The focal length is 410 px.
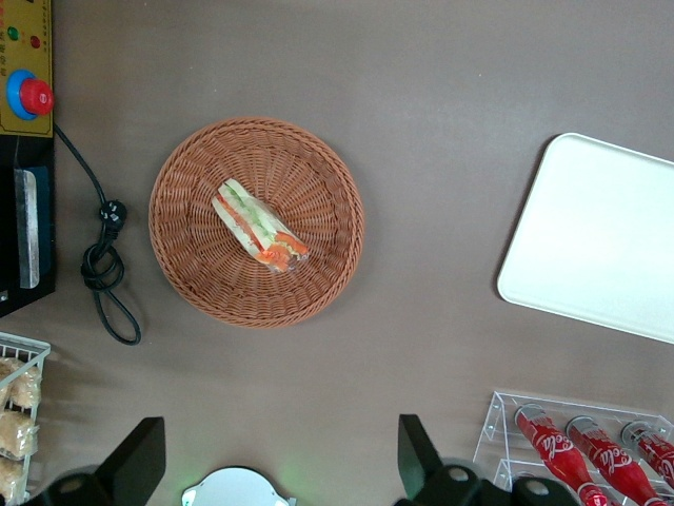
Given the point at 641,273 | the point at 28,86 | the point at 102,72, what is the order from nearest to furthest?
the point at 28,86 < the point at 102,72 < the point at 641,273

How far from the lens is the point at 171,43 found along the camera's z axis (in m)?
0.56

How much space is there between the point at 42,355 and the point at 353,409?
1.609 feet

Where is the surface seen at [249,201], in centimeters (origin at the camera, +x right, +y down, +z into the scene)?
(-11.8, -7.4, 53.2)

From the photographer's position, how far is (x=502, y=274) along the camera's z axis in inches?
25.05

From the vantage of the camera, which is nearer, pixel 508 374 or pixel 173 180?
pixel 173 180

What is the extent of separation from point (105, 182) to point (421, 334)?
532 millimetres

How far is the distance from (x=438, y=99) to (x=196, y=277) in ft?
1.41

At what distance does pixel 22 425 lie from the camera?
608 mm

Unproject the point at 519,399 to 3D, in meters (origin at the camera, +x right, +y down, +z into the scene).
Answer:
(0.301, 0.235, 0.681)

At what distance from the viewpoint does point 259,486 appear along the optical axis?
695mm

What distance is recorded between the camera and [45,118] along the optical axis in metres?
0.54

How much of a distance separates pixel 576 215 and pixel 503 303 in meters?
0.17

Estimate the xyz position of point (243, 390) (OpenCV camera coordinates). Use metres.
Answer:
(-0.158, 0.217, 0.671)

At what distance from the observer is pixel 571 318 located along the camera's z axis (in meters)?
0.66

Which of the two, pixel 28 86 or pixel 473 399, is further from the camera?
pixel 473 399

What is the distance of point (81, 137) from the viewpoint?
22.84 inches

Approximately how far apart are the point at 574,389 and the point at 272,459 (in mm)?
526

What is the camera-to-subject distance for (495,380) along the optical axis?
675mm

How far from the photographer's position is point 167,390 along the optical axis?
0.67 m

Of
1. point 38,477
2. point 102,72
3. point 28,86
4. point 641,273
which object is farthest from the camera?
point 38,477

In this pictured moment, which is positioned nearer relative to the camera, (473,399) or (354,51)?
(354,51)

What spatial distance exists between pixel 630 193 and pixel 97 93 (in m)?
0.79
